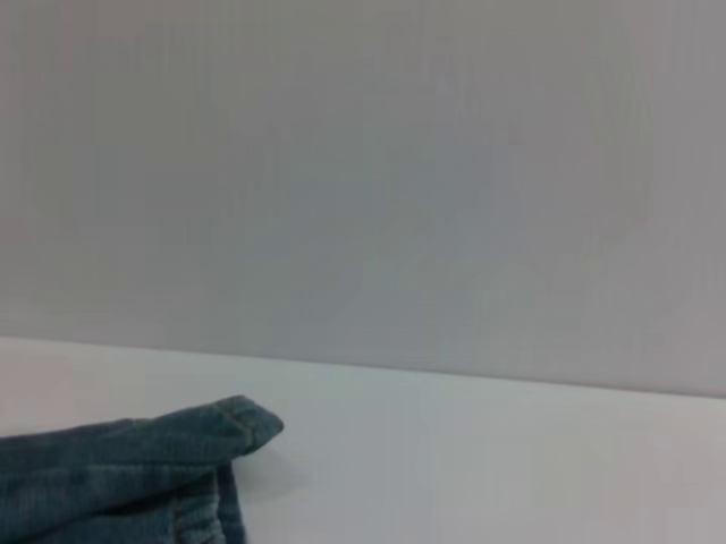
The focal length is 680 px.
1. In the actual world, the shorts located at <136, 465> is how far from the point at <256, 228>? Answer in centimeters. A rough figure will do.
17 centimeters
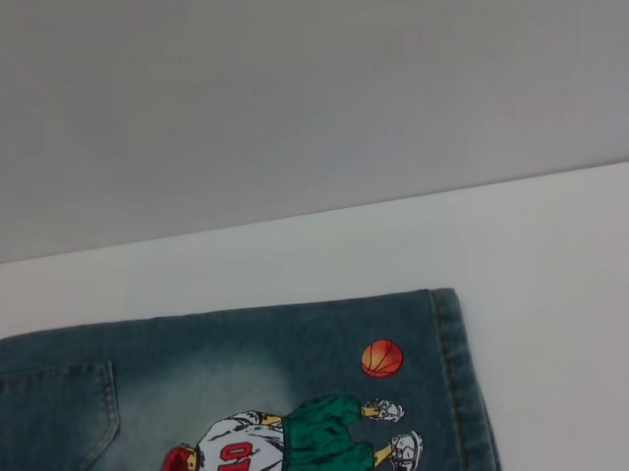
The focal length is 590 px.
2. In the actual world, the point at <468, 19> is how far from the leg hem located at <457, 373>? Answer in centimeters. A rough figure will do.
22 centimeters
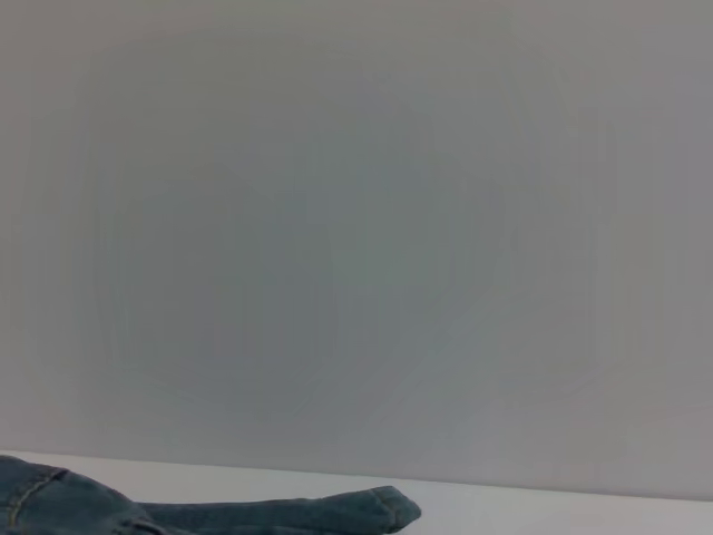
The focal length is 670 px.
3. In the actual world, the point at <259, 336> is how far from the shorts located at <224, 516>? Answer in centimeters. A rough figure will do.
14 centimeters
